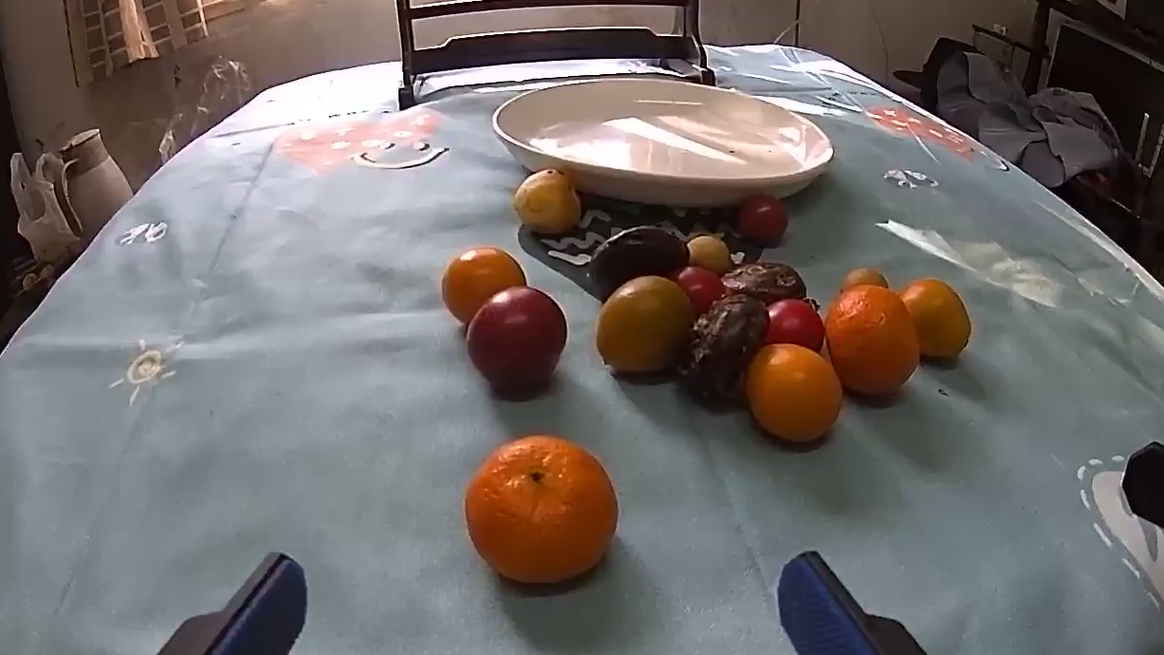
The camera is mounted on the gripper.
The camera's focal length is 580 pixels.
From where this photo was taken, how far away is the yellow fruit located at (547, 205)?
318 mm
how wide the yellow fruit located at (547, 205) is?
36 mm
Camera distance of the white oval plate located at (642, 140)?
431 mm
